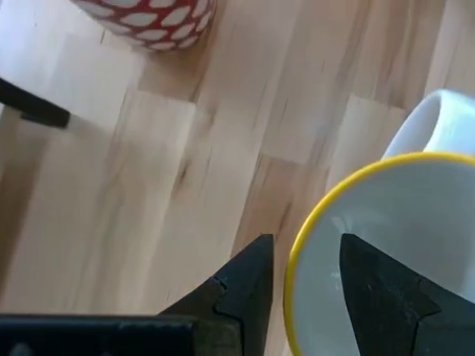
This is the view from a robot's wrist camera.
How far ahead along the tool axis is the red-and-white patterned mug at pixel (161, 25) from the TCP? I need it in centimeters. 8.6 cm.
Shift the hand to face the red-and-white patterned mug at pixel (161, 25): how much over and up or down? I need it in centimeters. Left by 6.9 cm; up by 7.5 cm.
